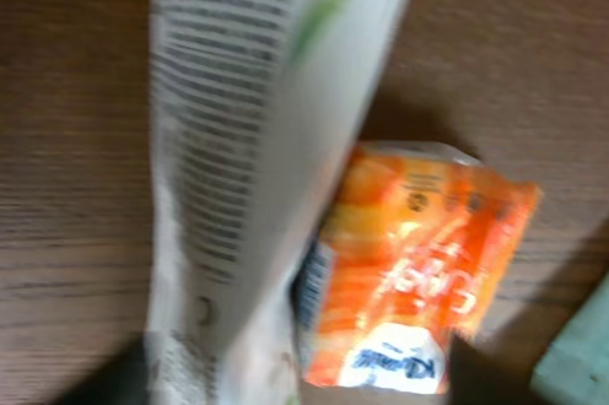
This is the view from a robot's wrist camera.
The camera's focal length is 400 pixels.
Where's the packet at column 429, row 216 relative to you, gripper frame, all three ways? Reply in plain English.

You'd move 3.0 centimeters to the right, 3.1 centimeters up and 1.1 centimeters forward.

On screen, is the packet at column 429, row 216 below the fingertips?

No.

